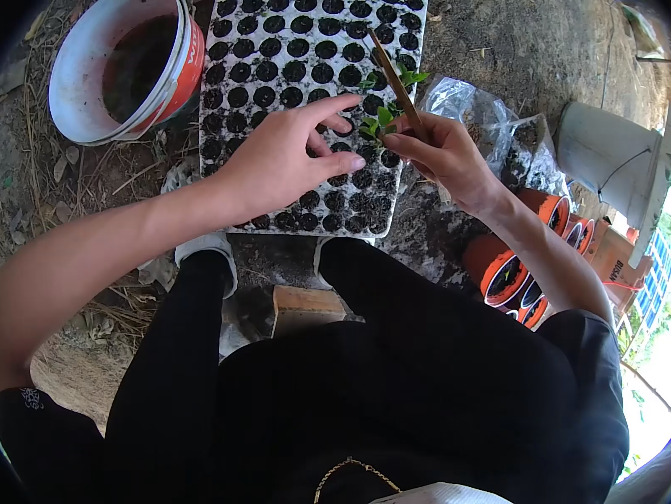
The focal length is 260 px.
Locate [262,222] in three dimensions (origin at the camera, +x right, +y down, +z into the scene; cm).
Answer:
(-10.5, -4.3, 36.2)

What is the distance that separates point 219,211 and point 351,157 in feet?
0.441

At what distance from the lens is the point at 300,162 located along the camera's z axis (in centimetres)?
19.6

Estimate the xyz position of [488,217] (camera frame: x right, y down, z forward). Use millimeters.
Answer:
(169, -39, 250)

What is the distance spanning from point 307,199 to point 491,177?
237 millimetres

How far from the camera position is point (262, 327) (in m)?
0.632

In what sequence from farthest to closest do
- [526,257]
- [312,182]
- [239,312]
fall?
[239,312] > [526,257] > [312,182]

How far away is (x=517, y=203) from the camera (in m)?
0.224

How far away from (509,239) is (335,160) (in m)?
0.214

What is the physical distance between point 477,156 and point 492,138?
1.132 feet

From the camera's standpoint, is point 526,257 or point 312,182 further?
point 526,257

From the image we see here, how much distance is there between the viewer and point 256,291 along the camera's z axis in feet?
1.884

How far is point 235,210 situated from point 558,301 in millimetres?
389

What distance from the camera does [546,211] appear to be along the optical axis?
0.481m

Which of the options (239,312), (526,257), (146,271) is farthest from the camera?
(239,312)

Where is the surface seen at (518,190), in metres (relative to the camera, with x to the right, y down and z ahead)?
(0.515, -0.178, 0.584)

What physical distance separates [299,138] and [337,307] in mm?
444

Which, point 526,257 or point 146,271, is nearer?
point 526,257

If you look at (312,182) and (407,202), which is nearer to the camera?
(312,182)

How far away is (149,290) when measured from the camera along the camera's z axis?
1.528ft

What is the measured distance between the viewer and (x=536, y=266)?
24.8 cm

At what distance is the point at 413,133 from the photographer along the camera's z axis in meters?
0.249

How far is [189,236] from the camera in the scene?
166 millimetres
